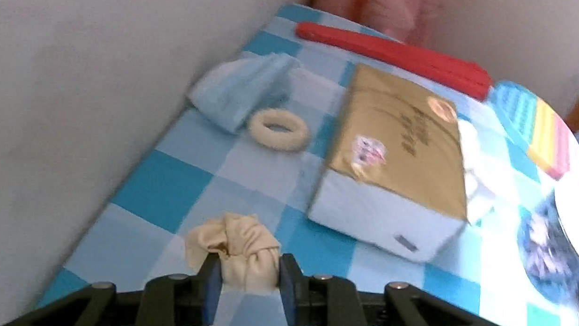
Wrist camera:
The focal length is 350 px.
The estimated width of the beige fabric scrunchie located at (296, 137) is 5.0 centimeters.
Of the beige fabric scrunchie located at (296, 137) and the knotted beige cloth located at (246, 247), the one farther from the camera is the beige fabric scrunchie.
